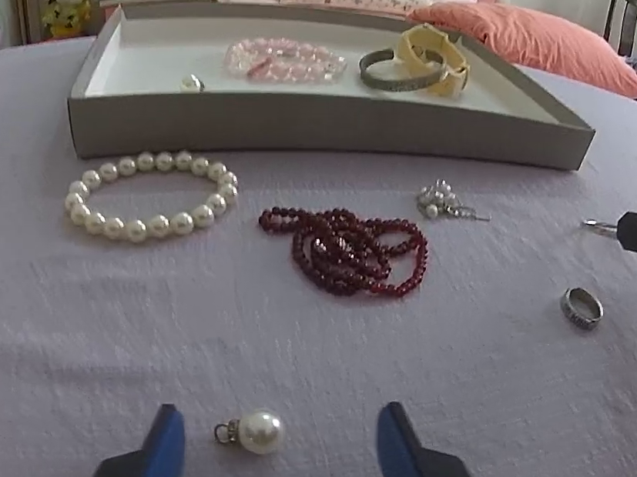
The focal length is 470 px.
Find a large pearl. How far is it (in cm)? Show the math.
Position in the image: (260, 431)
Edges: (237, 431), (284, 431)
Apparent size = 284 - 237 = 47 px
Real size: about 1.3 cm
Distance from the camera = focal length * real size / apparent size = 470 * 1.3 / 47 = 13.0 cm
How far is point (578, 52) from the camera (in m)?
1.09
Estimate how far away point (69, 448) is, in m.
0.12
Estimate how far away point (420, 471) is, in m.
0.09
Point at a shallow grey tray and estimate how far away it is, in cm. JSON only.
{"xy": [128, 101], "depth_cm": 20.1}
